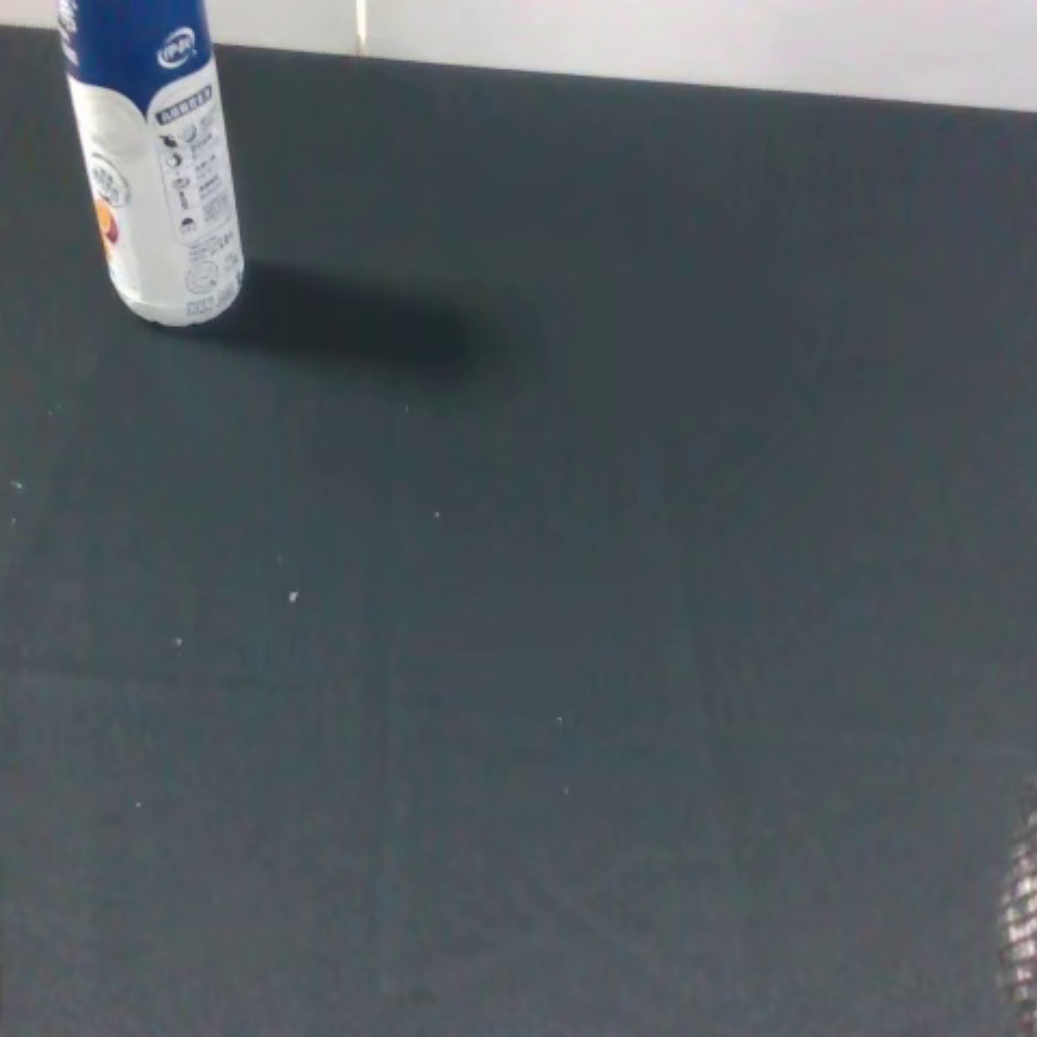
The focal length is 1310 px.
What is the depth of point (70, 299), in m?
0.53
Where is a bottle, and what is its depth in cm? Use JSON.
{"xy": [143, 70], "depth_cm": 43.1}
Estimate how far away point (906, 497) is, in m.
0.48
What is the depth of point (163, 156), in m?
0.46
